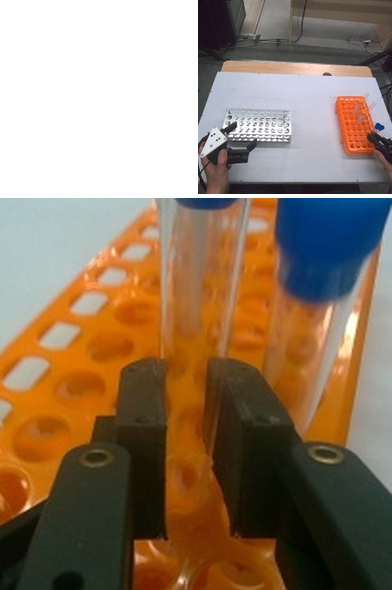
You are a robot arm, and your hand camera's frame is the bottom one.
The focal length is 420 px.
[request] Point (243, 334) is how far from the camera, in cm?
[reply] Its depth is about 15.4 centimetres.
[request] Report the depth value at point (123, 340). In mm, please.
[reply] 156 millimetres, roughly.
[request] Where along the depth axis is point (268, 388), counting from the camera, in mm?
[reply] Looks like 86 millimetres.
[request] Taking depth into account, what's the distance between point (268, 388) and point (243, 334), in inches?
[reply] Roughly 2.8 inches.
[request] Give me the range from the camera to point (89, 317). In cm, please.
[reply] The camera is 16.4 centimetres from point (89, 317).
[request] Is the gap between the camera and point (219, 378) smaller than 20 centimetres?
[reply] yes
